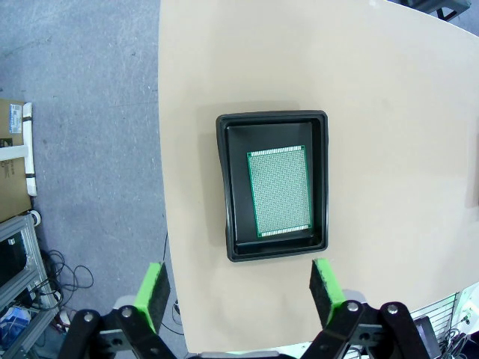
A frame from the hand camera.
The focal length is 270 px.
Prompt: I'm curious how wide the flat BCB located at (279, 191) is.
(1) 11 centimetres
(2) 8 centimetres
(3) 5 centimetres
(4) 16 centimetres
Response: (2)

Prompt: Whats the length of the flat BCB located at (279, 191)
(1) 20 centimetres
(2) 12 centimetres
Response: (2)

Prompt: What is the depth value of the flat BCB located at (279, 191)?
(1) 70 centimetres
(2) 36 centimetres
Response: (2)

